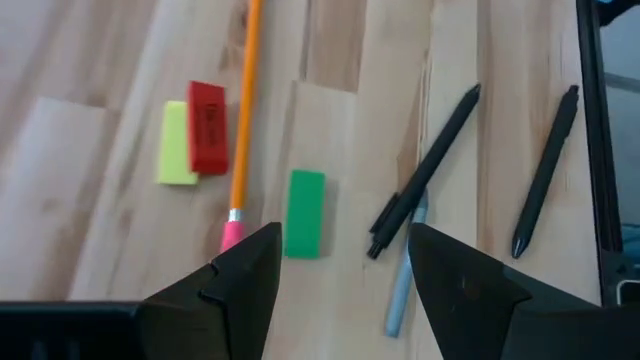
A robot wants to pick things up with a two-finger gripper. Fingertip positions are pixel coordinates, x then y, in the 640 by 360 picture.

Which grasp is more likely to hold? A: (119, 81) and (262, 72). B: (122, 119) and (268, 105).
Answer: B

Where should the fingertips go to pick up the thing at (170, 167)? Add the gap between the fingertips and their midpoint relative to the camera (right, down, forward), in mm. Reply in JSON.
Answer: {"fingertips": [[134, 140], [257, 127]], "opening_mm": 67, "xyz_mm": [-71, -28, 184]}

